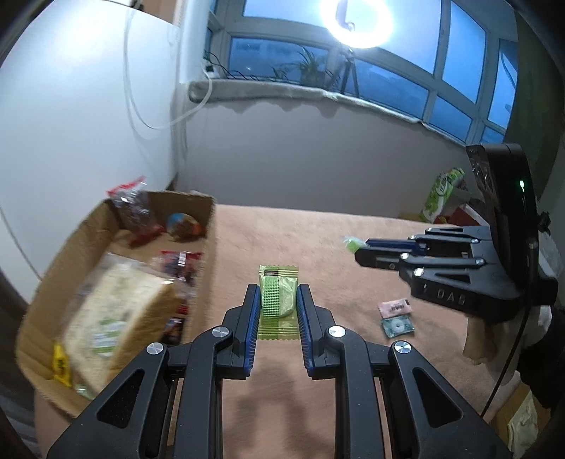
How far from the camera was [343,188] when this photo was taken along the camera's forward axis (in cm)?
80.9

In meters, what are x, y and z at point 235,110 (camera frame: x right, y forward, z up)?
(-0.134, 0.596, 0.388)

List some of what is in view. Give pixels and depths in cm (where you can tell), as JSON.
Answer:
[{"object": "green sweet", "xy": [351, 243], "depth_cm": 18.6}, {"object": "pink sachet", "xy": [394, 306], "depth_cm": 23.4}, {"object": "tan table", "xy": [283, 230], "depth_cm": 31.8}, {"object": "green pack", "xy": [443, 192], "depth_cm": 77.1}, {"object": "bread loaf", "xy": [120, 314], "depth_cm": 11.3}, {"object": "teal ring-sweet packet", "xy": [397, 326]}]

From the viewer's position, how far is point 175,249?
255mm

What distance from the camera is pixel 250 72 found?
3.568 ft

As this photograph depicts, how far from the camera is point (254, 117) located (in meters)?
0.618

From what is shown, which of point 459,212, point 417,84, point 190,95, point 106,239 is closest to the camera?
point 106,239

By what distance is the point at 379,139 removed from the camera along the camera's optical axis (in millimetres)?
682

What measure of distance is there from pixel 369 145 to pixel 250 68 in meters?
0.953

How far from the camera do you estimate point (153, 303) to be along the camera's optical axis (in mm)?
127

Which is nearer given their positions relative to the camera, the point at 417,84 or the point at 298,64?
the point at 298,64

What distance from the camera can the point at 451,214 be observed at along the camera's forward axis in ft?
2.571

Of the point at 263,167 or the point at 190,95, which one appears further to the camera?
the point at 263,167

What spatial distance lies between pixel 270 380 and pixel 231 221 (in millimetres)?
226

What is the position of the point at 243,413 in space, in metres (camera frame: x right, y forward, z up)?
(-0.028, 0.131, -0.146)

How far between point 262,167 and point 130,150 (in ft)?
1.498

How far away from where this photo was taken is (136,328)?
11.2cm

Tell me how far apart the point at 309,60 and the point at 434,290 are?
1349mm
